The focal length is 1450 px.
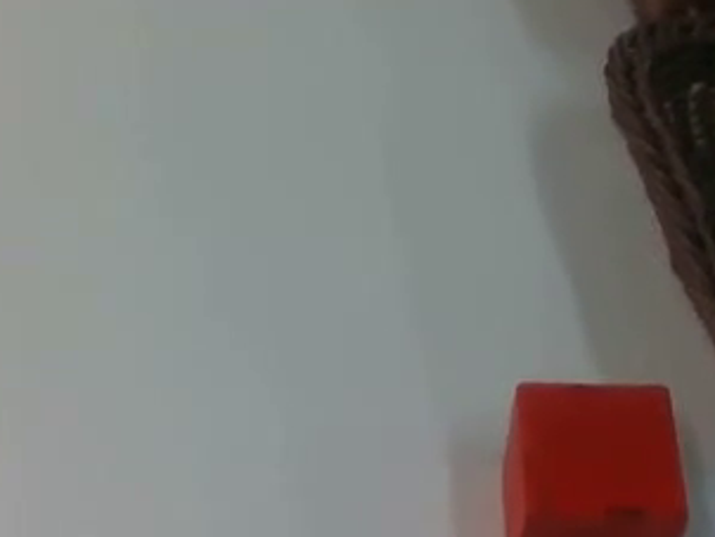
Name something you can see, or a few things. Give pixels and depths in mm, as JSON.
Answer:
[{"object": "red cube", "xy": [600, 486], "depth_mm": 435}, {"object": "basket walls", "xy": [661, 178], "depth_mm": 506}]

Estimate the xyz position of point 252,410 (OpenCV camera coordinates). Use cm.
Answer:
(-3.7, 5.0, 51.1)

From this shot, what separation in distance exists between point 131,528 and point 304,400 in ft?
0.26

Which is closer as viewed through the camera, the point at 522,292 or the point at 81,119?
the point at 522,292

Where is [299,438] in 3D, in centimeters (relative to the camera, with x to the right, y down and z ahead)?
(-2.0, 5.9, 50.4)

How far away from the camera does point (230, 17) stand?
2.175 ft

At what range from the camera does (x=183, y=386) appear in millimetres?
517

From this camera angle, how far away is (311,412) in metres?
0.51

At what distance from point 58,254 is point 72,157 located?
0.06 metres

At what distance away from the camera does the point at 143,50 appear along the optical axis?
0.64 meters

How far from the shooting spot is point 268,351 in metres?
0.53

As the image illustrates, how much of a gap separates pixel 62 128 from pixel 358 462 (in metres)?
0.21

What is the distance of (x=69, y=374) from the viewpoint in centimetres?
51.9

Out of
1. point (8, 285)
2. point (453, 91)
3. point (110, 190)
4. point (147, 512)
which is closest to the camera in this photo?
point (147, 512)

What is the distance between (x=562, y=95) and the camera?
0.63m

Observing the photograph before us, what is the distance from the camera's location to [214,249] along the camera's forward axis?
22.19 inches

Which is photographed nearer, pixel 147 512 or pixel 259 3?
pixel 147 512
